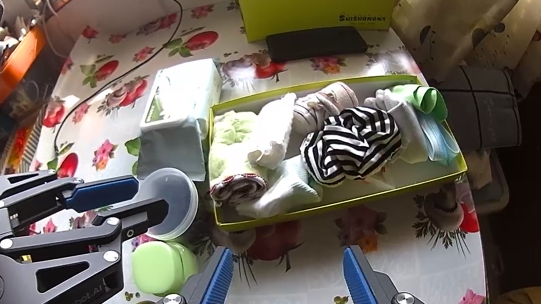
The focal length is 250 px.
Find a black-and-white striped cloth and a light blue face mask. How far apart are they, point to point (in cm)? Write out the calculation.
Black-and-white striped cloth: pixel (359, 139), depth ≈ 23.4 cm
Light blue face mask: pixel (441, 145), depth ≈ 23.6 cm
Offset in the image plane ≈ 10.3 cm
Depth offset = 23.6 - 23.4 = 0.2 cm
Distance = √(offset in the image plane² + depth offset²) = √(10.3² + 0.2²) = 10.3 cm
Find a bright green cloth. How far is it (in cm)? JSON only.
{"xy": [426, 100], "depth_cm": 24.0}
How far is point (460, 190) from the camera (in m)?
0.253
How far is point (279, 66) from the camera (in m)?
0.349
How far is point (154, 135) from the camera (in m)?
0.244
